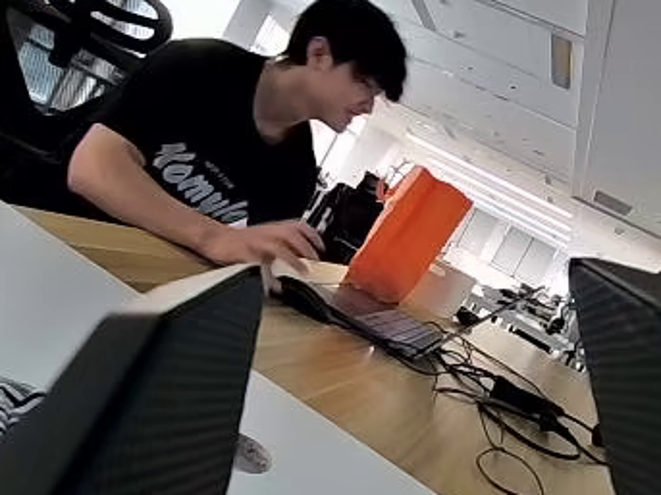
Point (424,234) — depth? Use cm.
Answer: 115.3
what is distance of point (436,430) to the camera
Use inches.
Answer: 26.0
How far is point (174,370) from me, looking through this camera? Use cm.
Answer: 7.6
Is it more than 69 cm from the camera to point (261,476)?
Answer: nope
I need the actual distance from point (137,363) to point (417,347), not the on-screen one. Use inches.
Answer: 33.6
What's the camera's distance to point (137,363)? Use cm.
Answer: 7.1
